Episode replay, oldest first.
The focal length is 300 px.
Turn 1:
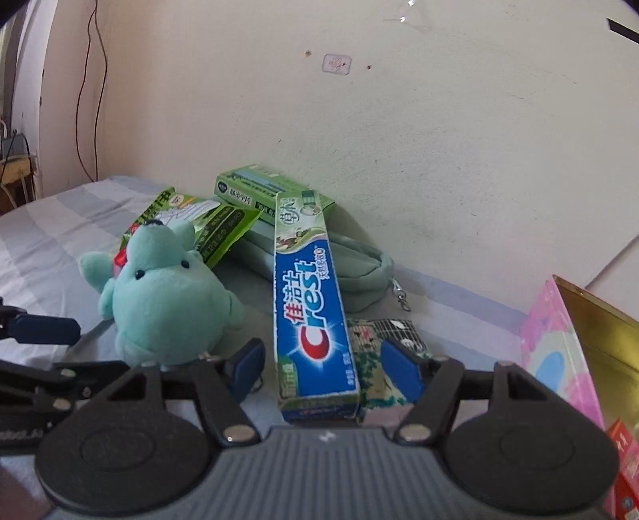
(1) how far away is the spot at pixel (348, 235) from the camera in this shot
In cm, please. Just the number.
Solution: 35.6
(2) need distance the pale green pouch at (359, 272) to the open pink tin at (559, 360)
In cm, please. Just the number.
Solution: 16.3
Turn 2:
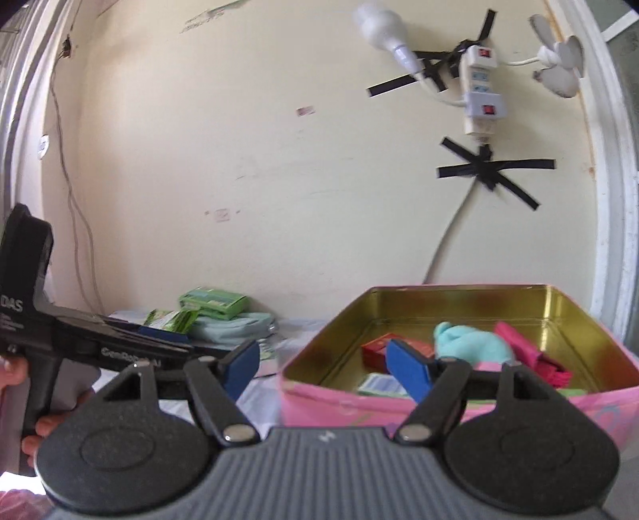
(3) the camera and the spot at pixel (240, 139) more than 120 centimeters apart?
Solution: No
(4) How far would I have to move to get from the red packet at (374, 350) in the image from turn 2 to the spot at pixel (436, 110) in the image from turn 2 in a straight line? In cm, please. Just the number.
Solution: 38.7
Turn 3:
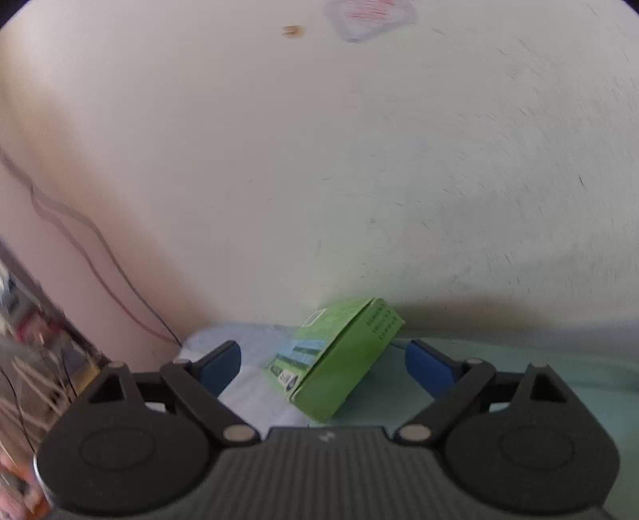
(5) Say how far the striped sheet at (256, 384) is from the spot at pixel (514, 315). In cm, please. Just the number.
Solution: 21.7
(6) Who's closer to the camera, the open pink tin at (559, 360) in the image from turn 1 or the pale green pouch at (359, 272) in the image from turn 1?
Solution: open pink tin
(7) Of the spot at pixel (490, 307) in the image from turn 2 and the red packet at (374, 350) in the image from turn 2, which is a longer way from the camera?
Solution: spot at pixel (490, 307) in the image from turn 2
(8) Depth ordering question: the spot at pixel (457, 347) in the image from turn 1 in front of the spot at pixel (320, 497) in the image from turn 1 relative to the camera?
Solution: No
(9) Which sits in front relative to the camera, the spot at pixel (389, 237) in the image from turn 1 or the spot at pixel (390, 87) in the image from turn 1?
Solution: spot at pixel (390, 87) in the image from turn 1
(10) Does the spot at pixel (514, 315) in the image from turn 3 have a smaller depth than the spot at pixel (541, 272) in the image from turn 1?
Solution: Yes
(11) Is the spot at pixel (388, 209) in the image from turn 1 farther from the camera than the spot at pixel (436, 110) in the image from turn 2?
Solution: No
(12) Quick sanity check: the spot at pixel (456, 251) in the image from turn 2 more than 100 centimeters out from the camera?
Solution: No
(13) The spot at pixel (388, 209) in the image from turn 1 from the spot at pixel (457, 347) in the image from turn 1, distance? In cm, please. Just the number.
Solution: 17.3
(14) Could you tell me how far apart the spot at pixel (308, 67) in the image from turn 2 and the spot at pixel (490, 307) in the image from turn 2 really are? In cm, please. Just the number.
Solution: 50.8
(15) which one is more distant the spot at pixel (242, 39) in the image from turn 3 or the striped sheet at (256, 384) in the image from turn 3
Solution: striped sheet at (256, 384) in the image from turn 3
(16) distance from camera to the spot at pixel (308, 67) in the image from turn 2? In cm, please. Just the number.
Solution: 44.0
